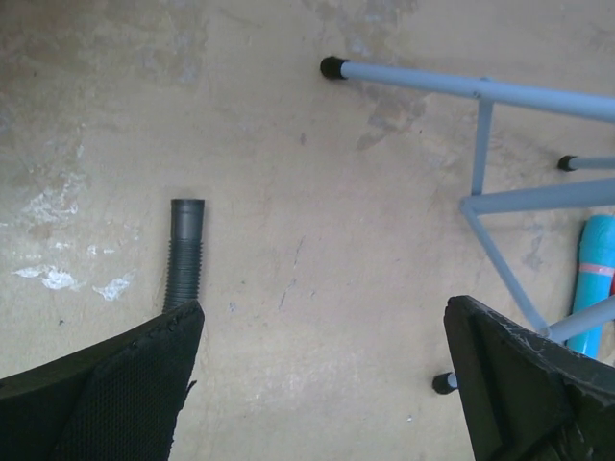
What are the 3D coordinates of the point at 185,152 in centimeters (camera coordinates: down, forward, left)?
(-6.2, 34.0, 9.5)

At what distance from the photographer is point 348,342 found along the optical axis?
15.03 inches

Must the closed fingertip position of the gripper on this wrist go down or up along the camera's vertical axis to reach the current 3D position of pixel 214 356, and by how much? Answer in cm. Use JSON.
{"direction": "down", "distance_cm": 7.7}

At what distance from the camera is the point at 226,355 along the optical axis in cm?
34.8

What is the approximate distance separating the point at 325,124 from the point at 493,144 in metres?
0.200

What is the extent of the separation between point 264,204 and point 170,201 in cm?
7.4

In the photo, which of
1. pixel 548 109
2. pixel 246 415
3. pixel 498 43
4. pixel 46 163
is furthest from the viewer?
pixel 498 43

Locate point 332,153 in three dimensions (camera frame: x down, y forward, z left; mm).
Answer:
(-71, 380, -24)

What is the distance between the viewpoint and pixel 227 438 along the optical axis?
34.7 cm

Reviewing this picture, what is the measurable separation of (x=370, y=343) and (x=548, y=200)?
0.663 ft

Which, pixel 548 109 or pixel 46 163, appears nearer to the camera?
pixel 548 109

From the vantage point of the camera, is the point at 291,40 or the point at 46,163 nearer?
the point at 46,163

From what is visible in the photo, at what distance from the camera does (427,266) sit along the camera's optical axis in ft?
1.346

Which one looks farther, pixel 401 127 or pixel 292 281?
pixel 401 127

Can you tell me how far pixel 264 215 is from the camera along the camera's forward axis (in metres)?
0.359

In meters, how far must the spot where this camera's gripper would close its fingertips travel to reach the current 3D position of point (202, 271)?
0.216

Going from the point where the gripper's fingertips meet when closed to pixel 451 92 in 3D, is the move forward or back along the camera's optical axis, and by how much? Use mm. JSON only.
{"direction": "forward", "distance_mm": 136}

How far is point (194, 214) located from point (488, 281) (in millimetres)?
313

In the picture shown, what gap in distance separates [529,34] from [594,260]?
279mm

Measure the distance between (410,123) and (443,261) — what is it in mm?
145

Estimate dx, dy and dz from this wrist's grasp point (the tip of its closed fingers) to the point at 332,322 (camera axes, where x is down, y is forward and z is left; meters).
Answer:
(0.058, 0.230, -0.016)

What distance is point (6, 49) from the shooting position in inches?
12.02

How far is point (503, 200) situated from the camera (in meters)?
0.342

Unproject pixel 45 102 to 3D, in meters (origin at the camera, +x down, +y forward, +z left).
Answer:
(-0.090, 0.311, 0.184)

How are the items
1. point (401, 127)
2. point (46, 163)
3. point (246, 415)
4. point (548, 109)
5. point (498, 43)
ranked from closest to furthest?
1. point (548, 109)
2. point (46, 163)
3. point (246, 415)
4. point (401, 127)
5. point (498, 43)

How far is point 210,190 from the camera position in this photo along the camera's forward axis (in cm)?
34.6

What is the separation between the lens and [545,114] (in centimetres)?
46.6
